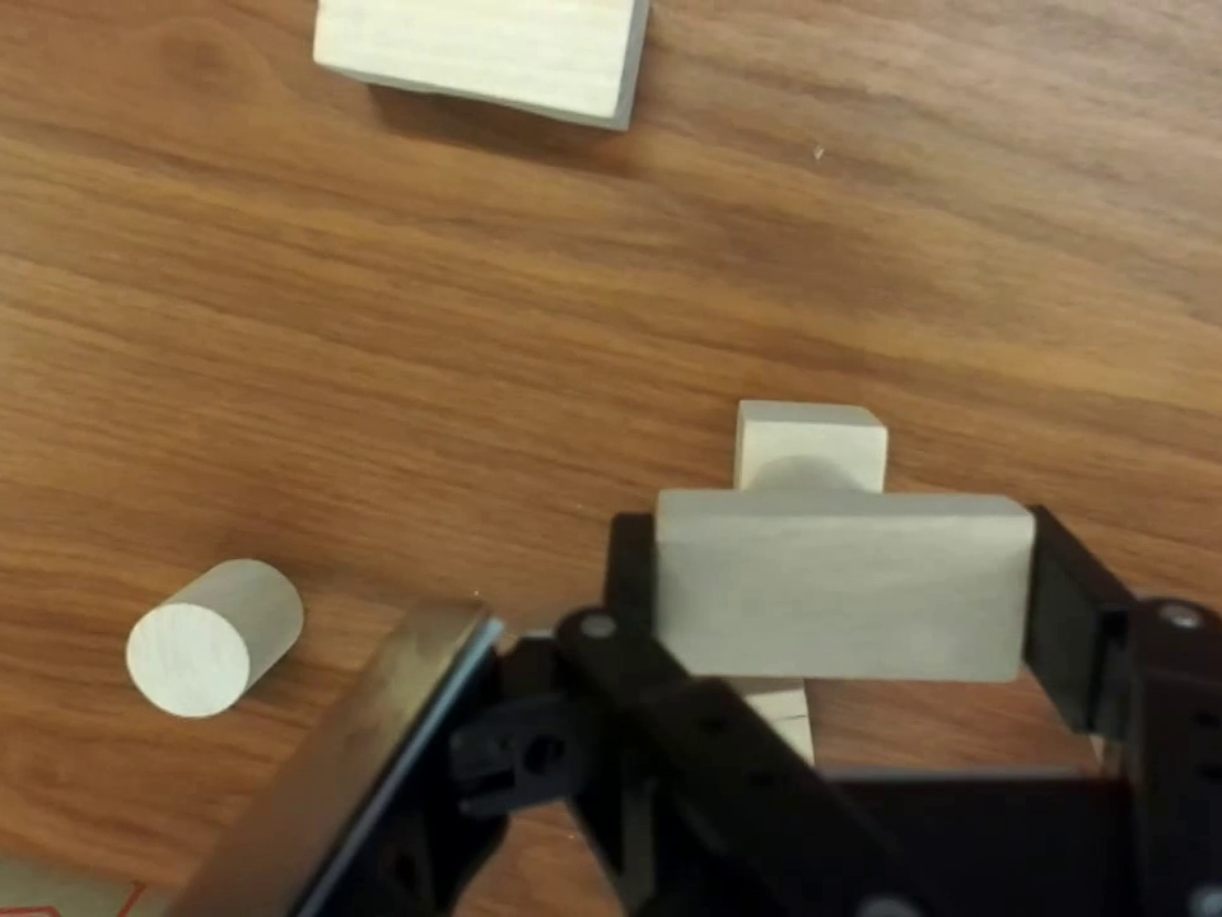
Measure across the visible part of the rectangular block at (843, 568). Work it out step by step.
Physical size ≈ 3.4 cm
Edge pixels: (841, 679), (846, 491)
Size in the image = √((846 - 841)² + (679 - 491)²) = 188 px
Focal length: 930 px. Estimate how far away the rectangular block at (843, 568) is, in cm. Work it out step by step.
Depth = focal length × physical size / size in the image = 930 × 3.4 / 188 = 16.8 cm
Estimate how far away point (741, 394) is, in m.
0.232
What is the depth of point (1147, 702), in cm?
9.8
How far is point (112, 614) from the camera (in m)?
0.256
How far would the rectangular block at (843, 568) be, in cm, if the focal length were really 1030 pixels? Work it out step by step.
Depth = focal length × physical size / size in the image = 1030 × 3.4 / 188 = 18.6 cm
